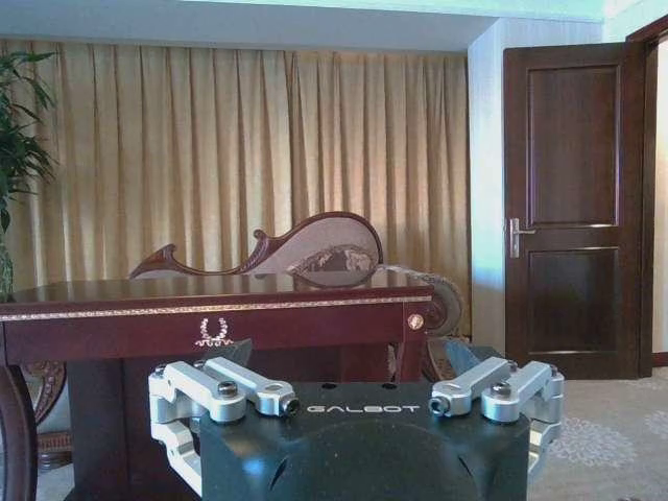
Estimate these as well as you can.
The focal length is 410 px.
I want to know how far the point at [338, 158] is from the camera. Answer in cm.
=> Around 326.6cm.
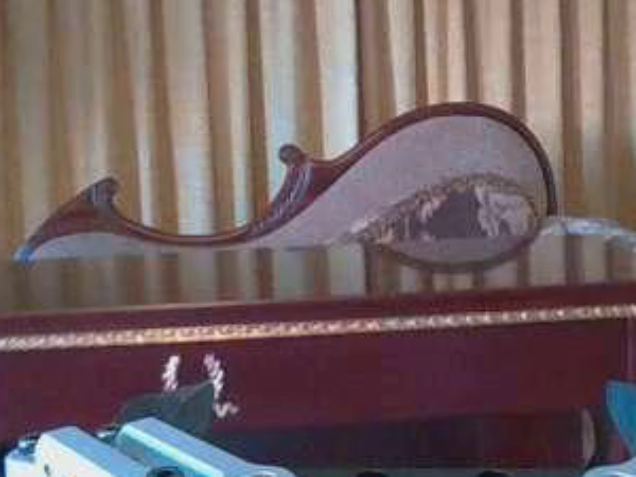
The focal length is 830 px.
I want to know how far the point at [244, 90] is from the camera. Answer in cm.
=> Around 304.4cm.
